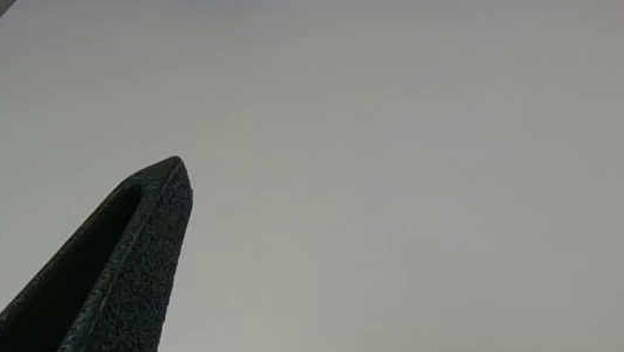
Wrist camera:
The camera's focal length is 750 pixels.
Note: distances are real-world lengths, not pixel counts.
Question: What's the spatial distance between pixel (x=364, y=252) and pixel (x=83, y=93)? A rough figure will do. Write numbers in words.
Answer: twenty centimetres

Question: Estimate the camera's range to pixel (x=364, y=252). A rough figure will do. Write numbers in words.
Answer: thirty centimetres

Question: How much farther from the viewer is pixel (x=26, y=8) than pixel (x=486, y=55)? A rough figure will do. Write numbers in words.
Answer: eleven centimetres

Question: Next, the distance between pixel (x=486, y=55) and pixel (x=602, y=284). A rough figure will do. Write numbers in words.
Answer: eighteen centimetres

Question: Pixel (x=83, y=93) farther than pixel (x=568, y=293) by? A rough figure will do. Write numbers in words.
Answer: sixteen centimetres

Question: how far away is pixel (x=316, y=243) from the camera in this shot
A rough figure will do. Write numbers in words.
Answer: thirty-one centimetres

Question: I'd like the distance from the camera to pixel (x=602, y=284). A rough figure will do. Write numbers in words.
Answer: twenty-seven centimetres

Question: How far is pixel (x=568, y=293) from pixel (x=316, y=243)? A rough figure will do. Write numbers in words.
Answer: ten centimetres

